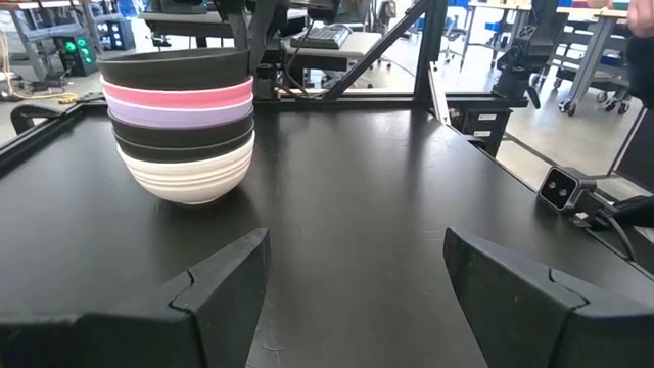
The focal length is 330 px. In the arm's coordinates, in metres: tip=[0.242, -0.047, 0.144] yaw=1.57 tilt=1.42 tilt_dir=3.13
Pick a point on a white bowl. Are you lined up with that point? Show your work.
White bowl: pixel (189, 183)
Where the gripper would land, going straight down: below the image
Gap right in the image ≈ -0.149 m
Gap up in the image ≈ 0.212 m
Image right, in the arm's axes = (cos(yaw), sin(yaw)) = (cos(1.57), sin(1.57)) = (0.001, 1.000)
Image up, in the arm's axes = (-sin(yaw), cos(yaw)) = (-1.000, 0.001)
Move = gap right × image right + gap up × image up = -0.149 × (0.001, 1.000) + 0.212 × (-1.000, 0.001) = (-0.212, -0.149) m
Goal = tip + move = (0.242, -0.047) + (-0.212, -0.149) = (0.030, -0.196) m
Distance to move = √((-0.212)² + (-0.149)²) = 0.259 m
Lined up (within 0.02 m)? 0.259 ≥ 0.02, so no
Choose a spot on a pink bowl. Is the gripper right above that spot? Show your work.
Pink bowl: pixel (221, 97)
Where the gripper would land, going straight down: below the image
Gap right in the image ≈ -0.114 m
Gap up in the image ≈ 0.235 m
Image right, in the arm's axes = (cos(yaw), sin(yaw)) = (cos(1.57), sin(1.57)) = (0.001, 1.000)
Image up, in the arm's axes = (-sin(yaw), cos(yaw)) = (-1.000, 0.001)
Move = gap right × image right + gap up × image up = -0.114 × (0.001, 1.000) + 0.235 × (-1.000, 0.001) = (-0.235, -0.114) m
Goal = tip + move = (0.242, -0.047) + (-0.235, -0.114) = (0.007, -0.161) m
Distance to move = √((-0.235)² + (-0.114)²) = 0.261 m
Lined up (within 0.02 m)? 0.261 ≥ 0.02, so no
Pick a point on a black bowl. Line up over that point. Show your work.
Black bowl: pixel (191, 70)
Where the gripper would land, going straight down: below the image
Gap right in the image ≈ -0.134 m
Gap up in the image ≈ 0.223 m
Image right, in the arm's axes = (cos(yaw), sin(yaw)) = (cos(1.57), sin(1.57)) = (0.001, 1.000)
Image up, in the arm's axes = (-sin(yaw), cos(yaw)) = (-1.000, 0.001)
Move = gap right × image right + gap up × image up = -0.134 × (0.001, 1.000) + 0.223 × (-1.000, 0.001) = (-0.223, -0.134) m
Goal = tip + move = (0.242, -0.047) + (-0.223, -0.134) = (0.019, -0.181) m
Distance to move = √((-0.223)² + (-0.134)²) = 0.260 m
Lined up before moving (within 0.02 m)? 0.260 ≥ 0.02, so no
